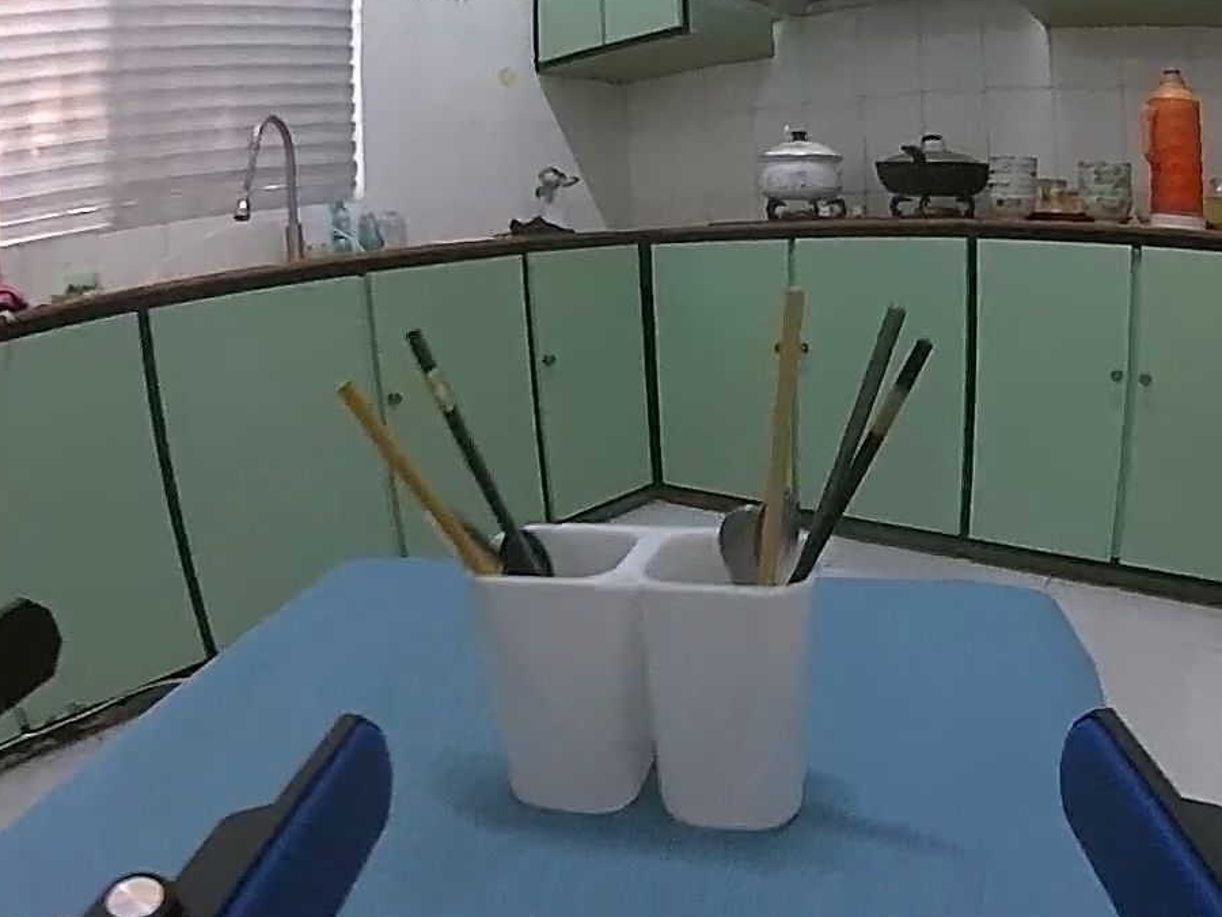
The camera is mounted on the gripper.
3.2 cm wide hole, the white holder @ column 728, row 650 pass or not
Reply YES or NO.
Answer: NO
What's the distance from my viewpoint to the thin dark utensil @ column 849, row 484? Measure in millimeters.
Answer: Roughly 325 mm.
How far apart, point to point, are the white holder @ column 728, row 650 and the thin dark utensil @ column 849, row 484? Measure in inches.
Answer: My estimate is 3.2 in.
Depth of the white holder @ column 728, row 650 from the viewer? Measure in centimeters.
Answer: 33.2 cm.
